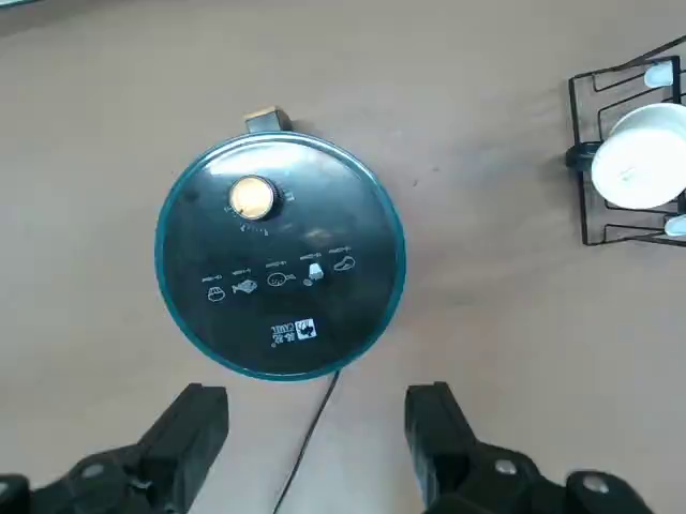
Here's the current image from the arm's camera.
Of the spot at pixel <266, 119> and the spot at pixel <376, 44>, the spot at pixel <376, 44> is lower.
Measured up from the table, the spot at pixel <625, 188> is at 137 mm.
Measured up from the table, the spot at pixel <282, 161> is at 260 mm.
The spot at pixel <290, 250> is 262 mm above the table.
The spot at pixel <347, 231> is 260 mm above the table.
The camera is 593 mm above the table.
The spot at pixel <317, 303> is 261 mm above the table.
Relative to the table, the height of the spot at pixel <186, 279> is 261 mm.
